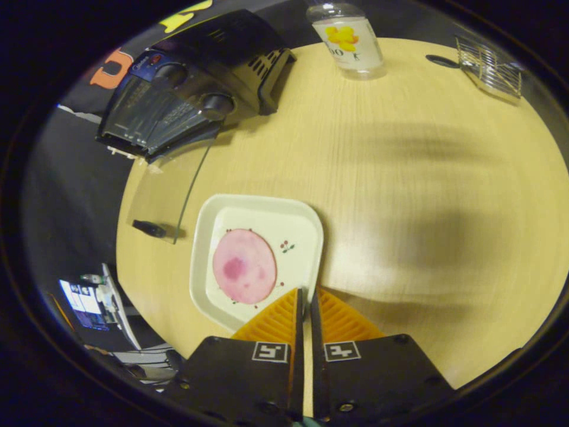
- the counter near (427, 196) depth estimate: 11.8 cm
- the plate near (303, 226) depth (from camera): 16.1 cm
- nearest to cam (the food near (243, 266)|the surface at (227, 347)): the surface at (227, 347)
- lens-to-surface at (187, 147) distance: 30.7 cm
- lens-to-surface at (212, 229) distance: 21.2 cm
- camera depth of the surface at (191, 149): 30.1 cm
